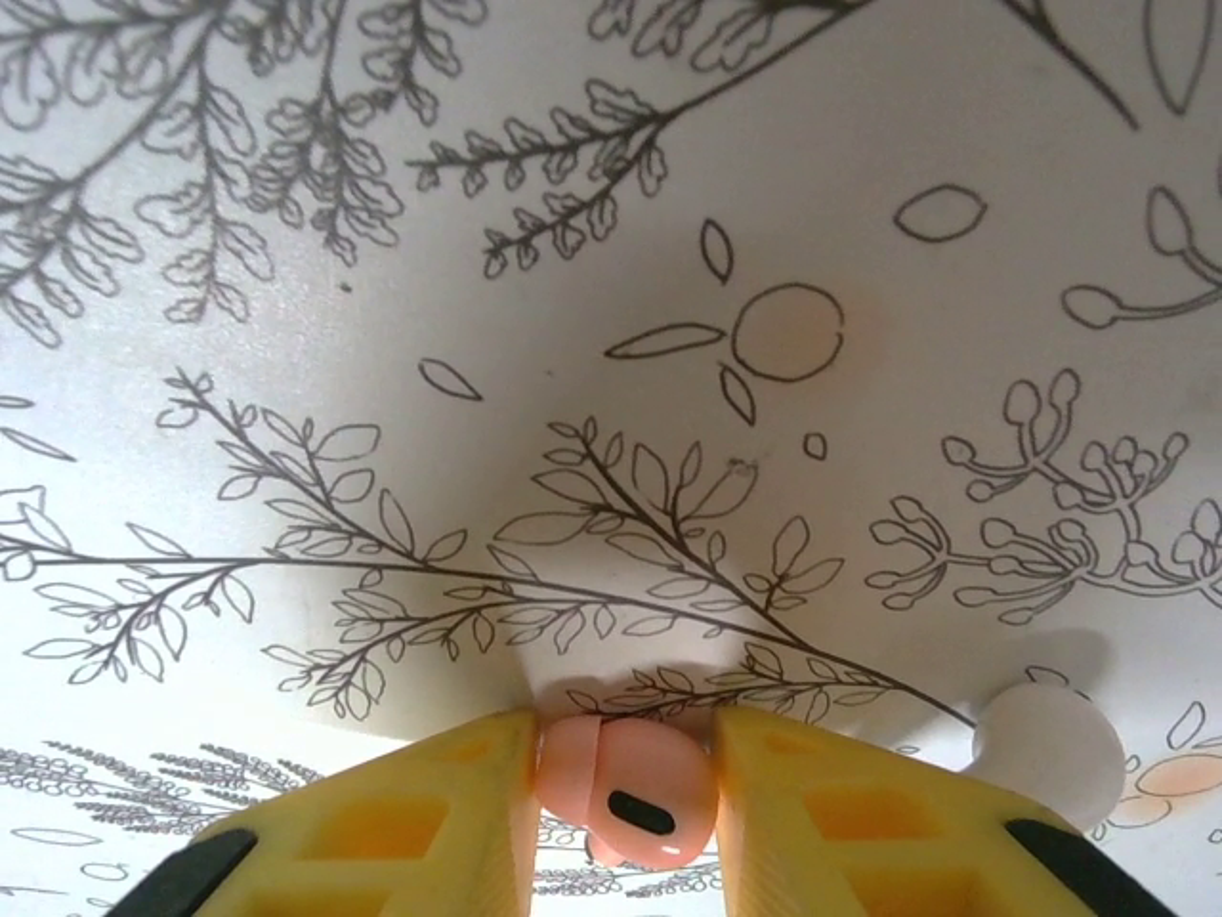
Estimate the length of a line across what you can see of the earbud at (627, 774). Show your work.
True span ≈ 1.7 cm
Edge pixels: (621, 860), (632, 719)
Span in the image = √((632 - 621)² + (860 - 719)²) = 141 px
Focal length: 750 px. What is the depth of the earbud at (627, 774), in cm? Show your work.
Depth = focal length × true span / span in the image = 750 × 1.7 / 141 = 9.0 cm
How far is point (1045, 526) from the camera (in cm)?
7.3
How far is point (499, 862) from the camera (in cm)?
6.8
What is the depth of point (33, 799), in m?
0.100
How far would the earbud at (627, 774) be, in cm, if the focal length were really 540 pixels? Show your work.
Depth = focal length × true span / span in the image = 540 × 1.7 / 141 = 6.5 cm
